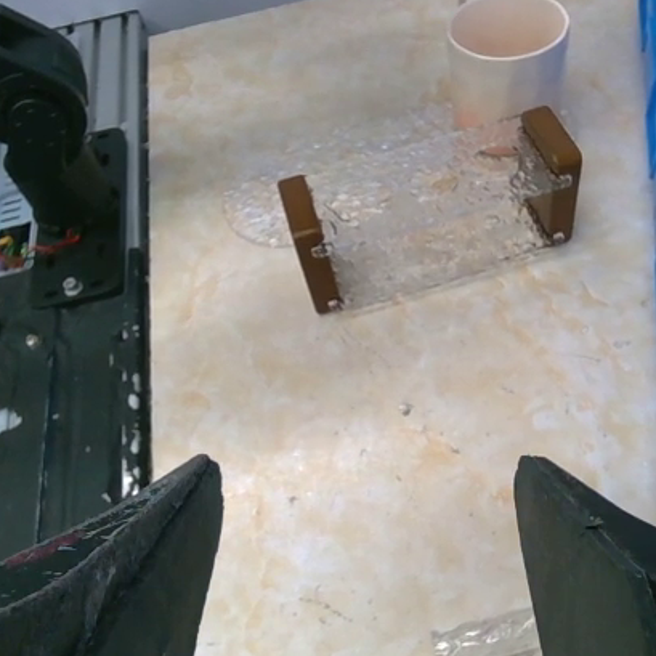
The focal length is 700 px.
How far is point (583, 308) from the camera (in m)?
0.466
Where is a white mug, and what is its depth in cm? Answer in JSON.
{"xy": [510, 24], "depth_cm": 52.4}
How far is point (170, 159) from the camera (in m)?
0.605
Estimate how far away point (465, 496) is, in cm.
40.3
